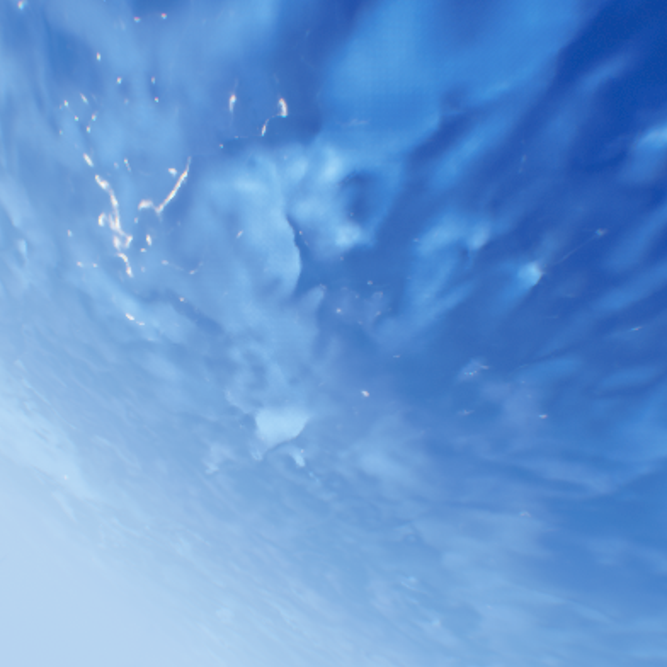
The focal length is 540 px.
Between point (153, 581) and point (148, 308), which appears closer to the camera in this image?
point (148, 308)

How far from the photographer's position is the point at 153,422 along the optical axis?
65.3ft

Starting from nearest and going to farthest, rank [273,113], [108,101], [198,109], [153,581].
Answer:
[273,113] < [198,109] < [108,101] < [153,581]

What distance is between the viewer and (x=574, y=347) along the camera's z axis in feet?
31.3

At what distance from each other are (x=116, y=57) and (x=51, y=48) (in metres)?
1.77

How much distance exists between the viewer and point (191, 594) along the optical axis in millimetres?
35568

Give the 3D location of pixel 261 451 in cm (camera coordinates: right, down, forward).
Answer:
(-241, 382, 1718)

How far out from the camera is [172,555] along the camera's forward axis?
31.3 meters

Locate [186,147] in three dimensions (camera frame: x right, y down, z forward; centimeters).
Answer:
(-293, -363, 1050)

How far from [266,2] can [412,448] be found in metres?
9.65

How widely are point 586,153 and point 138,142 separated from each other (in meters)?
8.17

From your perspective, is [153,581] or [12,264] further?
[153,581]

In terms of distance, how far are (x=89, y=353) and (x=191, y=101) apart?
11993 mm

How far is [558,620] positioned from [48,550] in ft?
202

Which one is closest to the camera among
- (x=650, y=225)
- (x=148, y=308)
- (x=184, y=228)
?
(x=650, y=225)

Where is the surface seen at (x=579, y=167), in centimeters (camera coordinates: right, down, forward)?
(314, -215, 774)

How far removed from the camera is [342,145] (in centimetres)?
901

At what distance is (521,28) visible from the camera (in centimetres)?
701

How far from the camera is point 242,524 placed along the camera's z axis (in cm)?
2222

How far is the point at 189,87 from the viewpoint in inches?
378

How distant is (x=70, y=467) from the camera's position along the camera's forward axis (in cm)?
3008

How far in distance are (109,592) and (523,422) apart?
58.7 metres

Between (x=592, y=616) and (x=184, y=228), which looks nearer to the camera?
(x=184, y=228)
